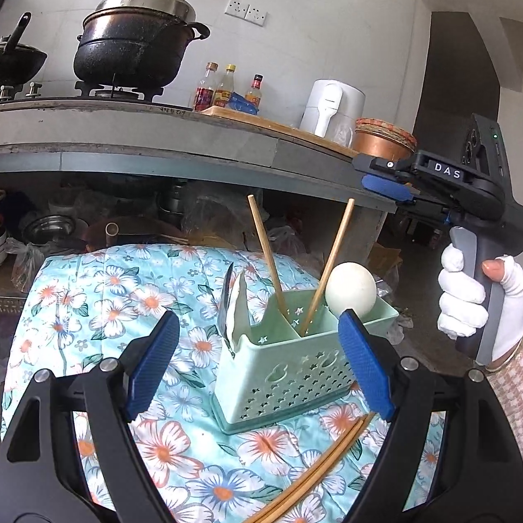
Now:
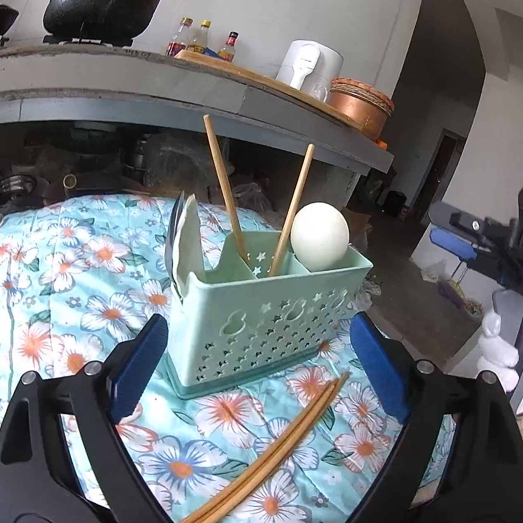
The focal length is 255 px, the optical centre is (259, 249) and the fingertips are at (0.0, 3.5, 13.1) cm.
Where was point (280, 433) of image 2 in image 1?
[312, 463]
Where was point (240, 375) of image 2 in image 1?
[278, 414]
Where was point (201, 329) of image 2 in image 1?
[249, 378]
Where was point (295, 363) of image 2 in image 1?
[328, 401]
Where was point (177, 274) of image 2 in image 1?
[232, 337]
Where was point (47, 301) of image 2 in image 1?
[99, 346]
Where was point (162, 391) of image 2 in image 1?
[208, 427]
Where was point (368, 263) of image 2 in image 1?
[395, 313]
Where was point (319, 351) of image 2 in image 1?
[350, 390]
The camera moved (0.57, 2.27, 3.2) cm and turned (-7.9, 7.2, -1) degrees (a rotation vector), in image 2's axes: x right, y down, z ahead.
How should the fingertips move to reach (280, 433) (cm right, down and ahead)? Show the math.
In image 1: (312, 463)
Lens distortion: too large to triangulate
Depth ~ 19.8 cm
Right of the camera ~ 2.0 cm
Down from the camera ~ 17.8 cm
Offset = (right, down, depth) - fingertips = (2.0, 17.8, 19.8) - (0.0, 3.5, 13.1) = (2.0, 14.3, 6.7) cm
If I closed now, would that point be between the fingertips? no
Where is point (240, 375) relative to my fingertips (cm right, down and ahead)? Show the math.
In image 1: (278, 414)
Lens distortion: too large to triangulate
Depth ~ 23.0 cm
Right of the camera ~ -1.9 cm
Down from the camera ~ 12.5 cm
Offset = (right, down, depth) - fingertips = (-1.9, 12.5, 23.0) - (0.0, 3.5, 13.1) = (-1.9, 9.0, 9.9) cm
If I closed now, would that point be between the fingertips? no
